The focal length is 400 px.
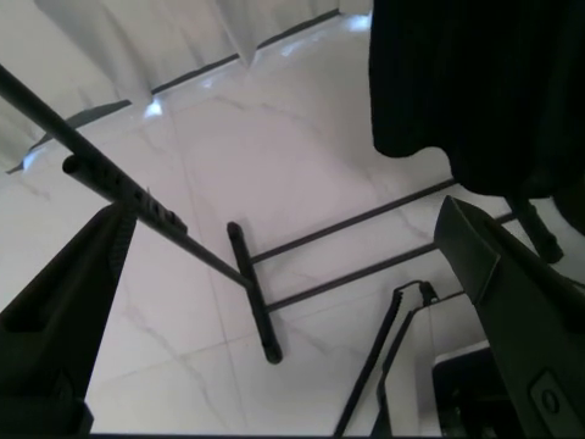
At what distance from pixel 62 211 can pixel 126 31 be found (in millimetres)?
630

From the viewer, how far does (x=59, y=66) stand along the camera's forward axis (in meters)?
1.21

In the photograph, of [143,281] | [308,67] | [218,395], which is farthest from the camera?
[308,67]

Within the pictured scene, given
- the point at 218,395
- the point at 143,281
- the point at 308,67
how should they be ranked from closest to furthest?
the point at 218,395, the point at 143,281, the point at 308,67

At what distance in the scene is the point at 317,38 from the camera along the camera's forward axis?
136.5 cm

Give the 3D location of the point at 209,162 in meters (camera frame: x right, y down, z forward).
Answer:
(-0.271, -0.184, 1.275)

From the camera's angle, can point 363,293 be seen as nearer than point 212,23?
Yes

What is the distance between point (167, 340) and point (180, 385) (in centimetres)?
12.8

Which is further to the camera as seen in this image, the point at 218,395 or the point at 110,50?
the point at 110,50

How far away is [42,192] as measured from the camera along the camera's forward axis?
132.8 centimetres

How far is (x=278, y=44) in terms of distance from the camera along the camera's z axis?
1376 millimetres

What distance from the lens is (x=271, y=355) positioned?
101.7 centimetres

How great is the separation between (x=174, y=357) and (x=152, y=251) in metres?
0.33

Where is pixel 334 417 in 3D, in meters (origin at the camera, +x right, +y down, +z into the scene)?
(0.102, 0.484, 0.974)

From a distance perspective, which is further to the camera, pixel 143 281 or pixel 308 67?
pixel 308 67

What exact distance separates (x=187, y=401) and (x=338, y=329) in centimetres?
44.6

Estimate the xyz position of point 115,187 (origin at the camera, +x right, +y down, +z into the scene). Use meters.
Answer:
(-0.220, -0.040, 0.476)

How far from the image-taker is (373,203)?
114.2 centimetres

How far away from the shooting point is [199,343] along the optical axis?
3.539 ft

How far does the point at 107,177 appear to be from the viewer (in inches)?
18.21

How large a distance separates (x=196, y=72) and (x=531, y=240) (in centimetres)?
113.9

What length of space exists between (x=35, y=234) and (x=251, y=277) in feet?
2.60

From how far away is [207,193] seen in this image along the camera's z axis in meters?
1.24
